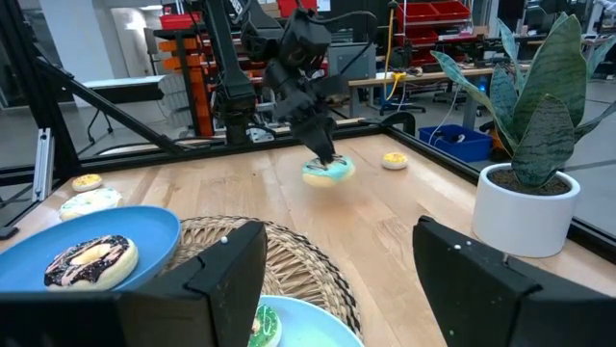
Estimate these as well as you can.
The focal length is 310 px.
Give the along-axis distance from the fingertip plane to the plant pot @ [521, 221].
195 mm.
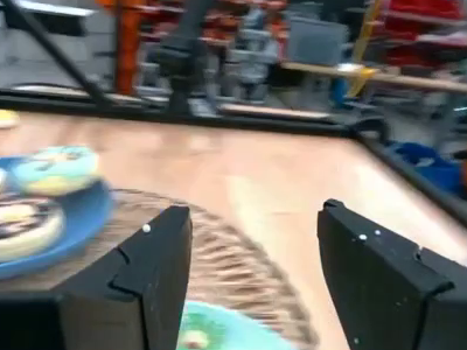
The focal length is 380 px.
Give the along-axis distance from the fingertip plane to the donut @ [7, 229].
165 mm.
